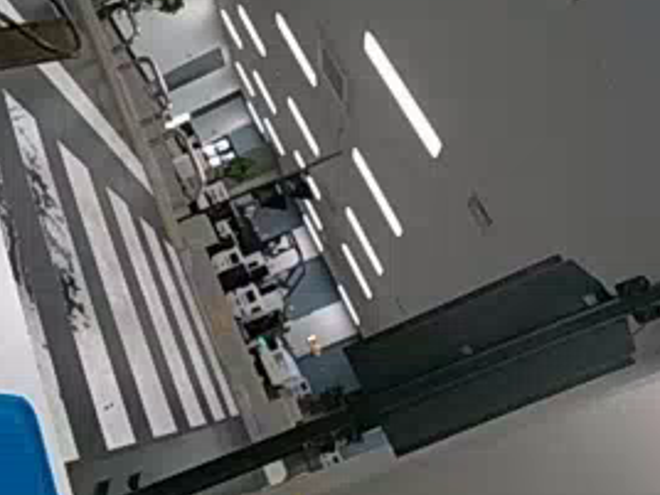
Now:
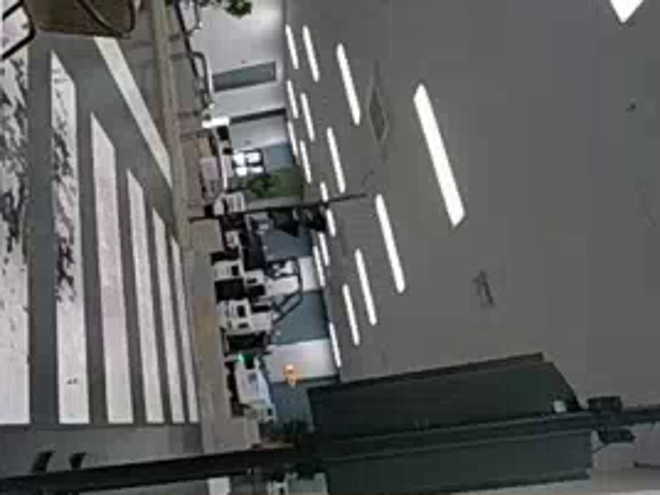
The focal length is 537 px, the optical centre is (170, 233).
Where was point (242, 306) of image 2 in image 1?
[250, 291]
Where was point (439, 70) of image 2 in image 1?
[379, 10]
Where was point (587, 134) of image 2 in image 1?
[539, 35]
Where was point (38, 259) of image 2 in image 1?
[43, 295]
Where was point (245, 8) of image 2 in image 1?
[177, 3]
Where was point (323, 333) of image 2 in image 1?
[335, 296]
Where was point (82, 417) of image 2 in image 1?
[128, 438]
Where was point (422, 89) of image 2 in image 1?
[369, 36]
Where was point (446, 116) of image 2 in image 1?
[399, 55]
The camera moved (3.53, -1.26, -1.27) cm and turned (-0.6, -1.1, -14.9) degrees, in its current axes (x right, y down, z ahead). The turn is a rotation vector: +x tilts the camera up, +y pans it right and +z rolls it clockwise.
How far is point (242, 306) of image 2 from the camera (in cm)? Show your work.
Same point in image 1: (250, 291)
Lens distortion: small
Without the rotation = (250, 291) rotated by (0.6, 1.1, 14.9) degrees = (243, 306)
Shift in x = 243 - 242 = 1 px, too small to triangulate
Depth by eye ≈ 793.7 cm
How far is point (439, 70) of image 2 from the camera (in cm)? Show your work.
Same point in image 1: (379, 10)
Lens distortion: small
Without the rotation = (379, 10) rotated by (0.6, 1.1, 14.9) degrees = (444, 65)
Shift in x = 444 - 439 = 5 px, too small to triangulate
Depth by eye ≈ 423.5 cm
